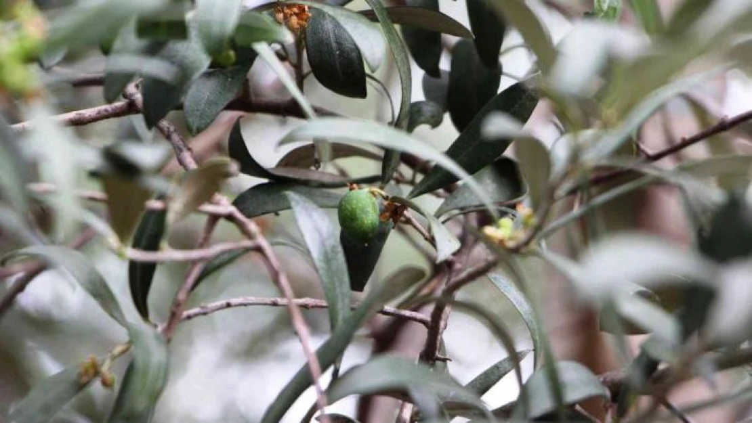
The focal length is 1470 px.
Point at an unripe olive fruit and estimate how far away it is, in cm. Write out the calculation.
Position in the image: (359, 215)
Edges: (355, 189), (364, 243)
Apparent span = sqrt((364 - 355)**2 + (243 - 189)**2) = 55 px
Actual span ~ 1.4 cm
Depth = focal length * actual span / apparent span = 1470 * 1.4 / 55 = 37.4 cm
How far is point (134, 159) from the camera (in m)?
0.32
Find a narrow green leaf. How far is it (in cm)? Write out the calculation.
Position in the image: (383, 142)
Edges: (295, 128), (492, 204)
Apparent span = sqrt((492 - 295)**2 + (204 - 128)**2) = 211 px
Actual span ~ 4.6 cm
Depth = focal length * actual span / apparent span = 1470 * 4.6 / 211 = 32.0 cm
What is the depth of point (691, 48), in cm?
30.3
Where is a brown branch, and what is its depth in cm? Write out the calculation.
Position in the image: (284, 301)
Edges: (183, 313), (426, 317)
Apparent span = sqrt((426 - 183)**2 + (317 - 313)**2) = 243 px
Actual span ~ 7.0 cm
Depth = focal length * actual span / apparent span = 1470 * 7.0 / 243 = 42.3 cm
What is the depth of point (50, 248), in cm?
36.4
